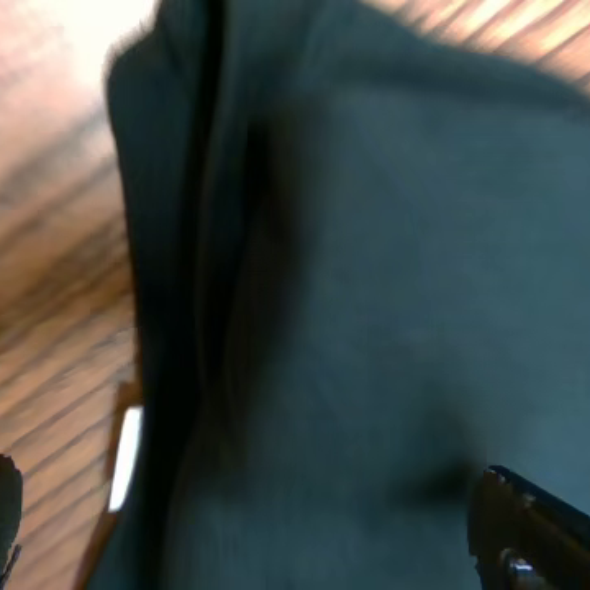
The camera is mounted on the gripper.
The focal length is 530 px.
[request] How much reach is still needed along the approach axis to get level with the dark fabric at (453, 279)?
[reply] 0.053m
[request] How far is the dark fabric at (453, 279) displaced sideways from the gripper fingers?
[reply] Right 0.053m
